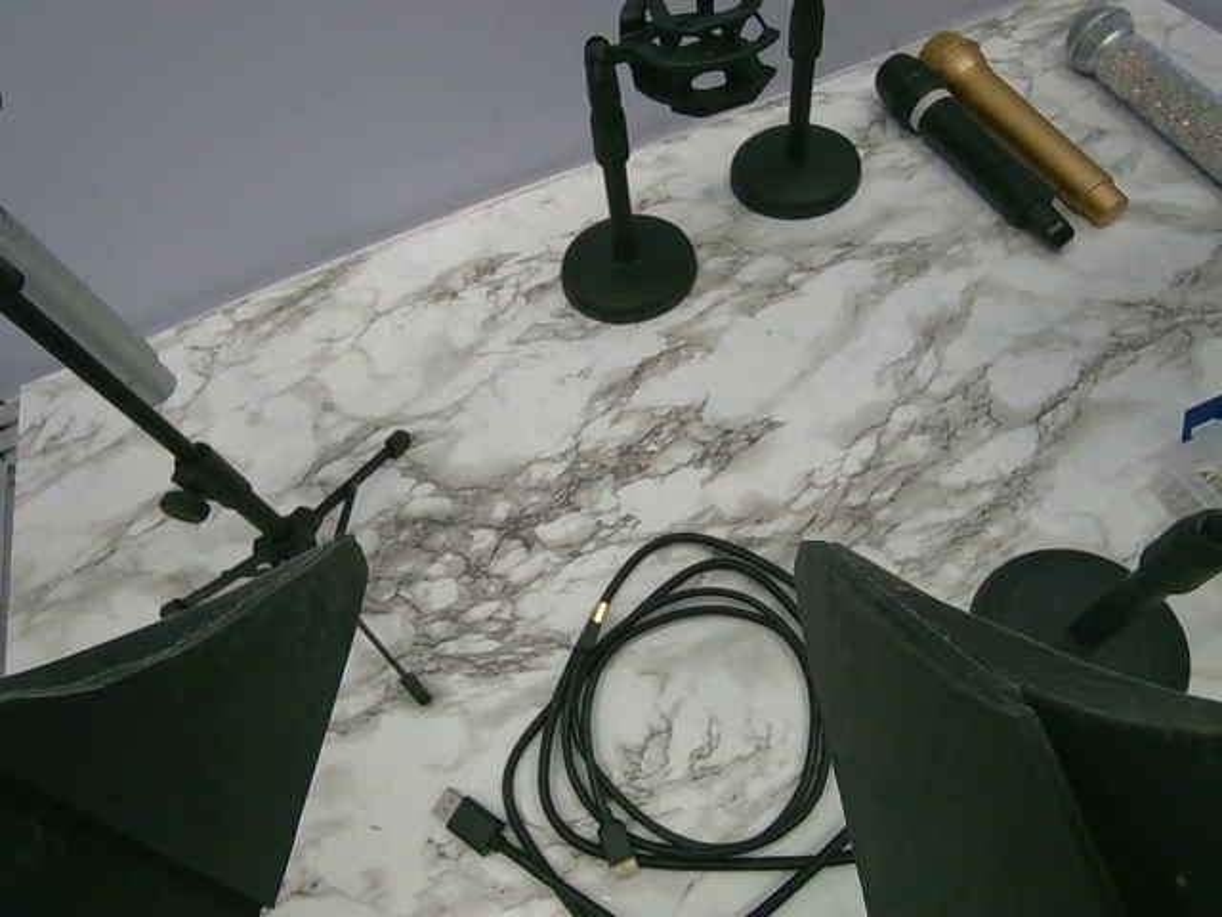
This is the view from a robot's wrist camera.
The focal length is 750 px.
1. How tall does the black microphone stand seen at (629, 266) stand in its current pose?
18.1 cm.
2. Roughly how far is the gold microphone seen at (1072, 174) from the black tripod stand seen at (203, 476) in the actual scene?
63.3 cm.
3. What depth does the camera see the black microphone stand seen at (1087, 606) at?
41.1 cm.
